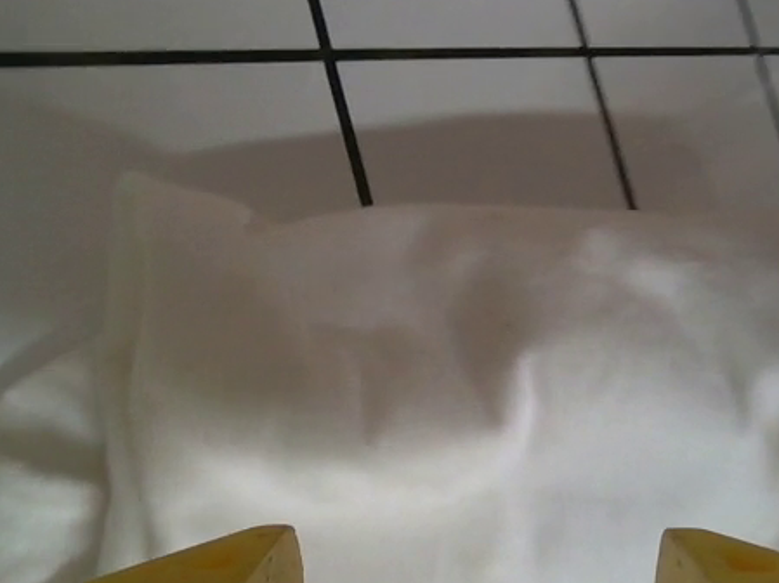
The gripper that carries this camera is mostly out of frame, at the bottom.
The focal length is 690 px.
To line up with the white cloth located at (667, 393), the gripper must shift right.
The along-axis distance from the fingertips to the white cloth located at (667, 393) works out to 2.5 in.
